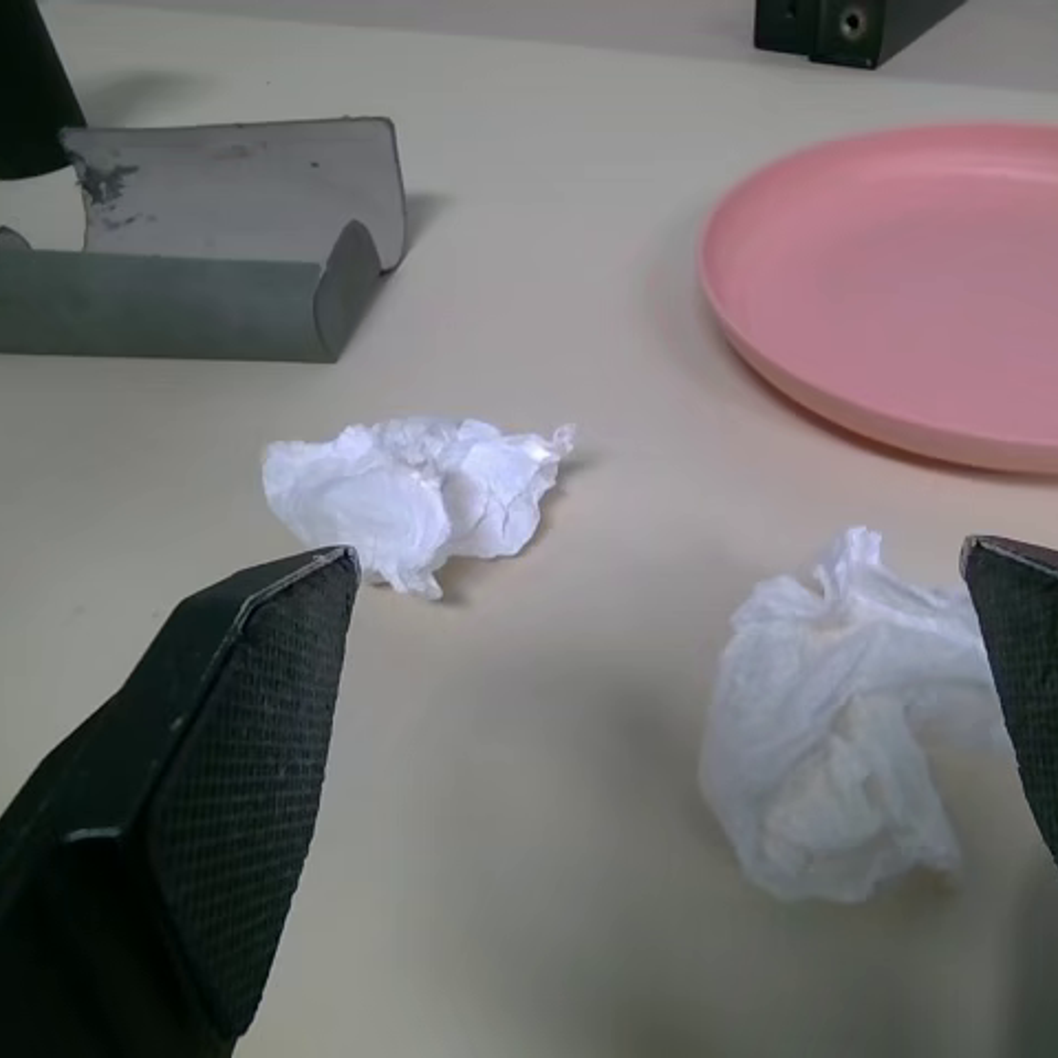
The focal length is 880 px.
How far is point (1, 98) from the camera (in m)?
0.432
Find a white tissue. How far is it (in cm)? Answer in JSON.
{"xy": [415, 494], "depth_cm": 21.0}
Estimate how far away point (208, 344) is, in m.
0.306
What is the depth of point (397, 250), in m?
0.352
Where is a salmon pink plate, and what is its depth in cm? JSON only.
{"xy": [1032, 298], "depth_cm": 28.5}
